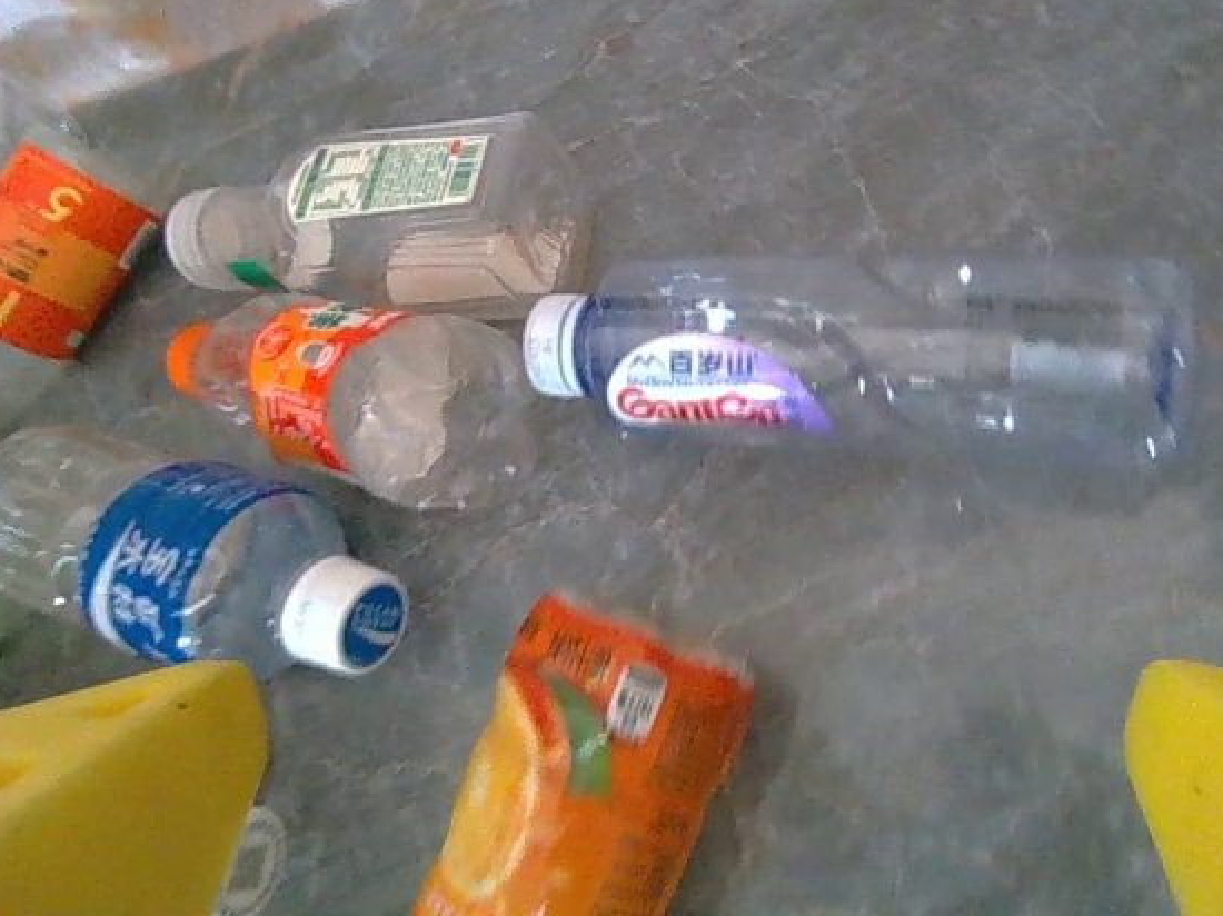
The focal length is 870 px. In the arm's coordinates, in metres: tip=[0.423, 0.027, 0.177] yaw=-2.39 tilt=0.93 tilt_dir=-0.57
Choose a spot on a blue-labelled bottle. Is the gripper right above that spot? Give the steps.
Blue-labelled bottle: pixel (1026, 359)
Where the gripper would land: (884, 749)
Error right in the image ~ 0.049 m
Error up in the image ~ 0.087 m
Image right, in the arm's axes = (cos(yaw), sin(yaw)) = (cos(-2.39), sin(-2.39)) = (-0.731, -0.683)
Image up, in the arm's axes = (-sin(yaw), cos(yaw)) = (0.683, -0.731)
Move = error right * image right + error up * image up = 0.049 * (-0.731, -0.683) + 0.087 * (0.683, -0.731) = (0.024, -0.097) m
Goal = tip + move = (0.423, 0.027) + (0.024, -0.097) = (0.447, -0.070) m
Distance to move = sqrt(0.024**2 + (-0.097)**2) = 0.100 m
Lined up (within 0.02 m)? 0.100 >= 0.02, so no
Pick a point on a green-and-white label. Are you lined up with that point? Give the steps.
Green-and-white label: pixel (419, 172)
Where the gripper would land: (884, 749)
Error right in the image ~ -0.126 m
Error up in the image ~ 0.173 m
Image right, in the arm's axes = (cos(yaw), sin(yaw)) = (cos(-2.39), sin(-2.39)) = (-0.731, -0.683)
Image up, in the arm's axes = (-sin(yaw), cos(yaw)) = (0.683, -0.731)
Move = error right * image right + error up * image up = -0.126 * (-0.731, -0.683) + 0.173 * (0.683, -0.731) = (0.210, -0.040) m
Goal = tip + move = (0.423, 0.027) + (0.210, -0.040) = (0.633, -0.013) m
Distance to move = sqrt(0.210**2 + (-0.040)**2) = 0.214 m
Lined up (within 0.02 m)? 0.214 >= 0.02, so no
